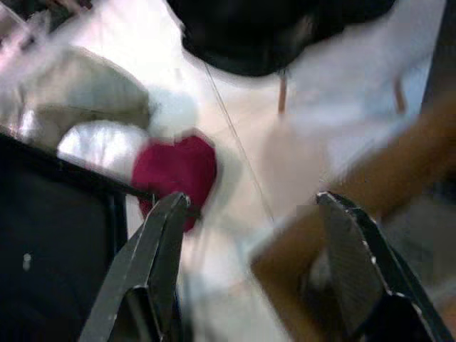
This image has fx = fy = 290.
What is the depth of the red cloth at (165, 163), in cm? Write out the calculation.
Real size ≈ 25.4 cm
Edge pixels: (138, 156), (215, 176)
Size in pixels = sqrt((215 - 138)^2 + (176 - 156)^2) = 80 px
Distance = focal length * real size / size in pixels = 290 * 25.4 / 80 = 92.1 cm
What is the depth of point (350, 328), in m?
0.08
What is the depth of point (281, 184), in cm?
87.8
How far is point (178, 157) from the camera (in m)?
0.90
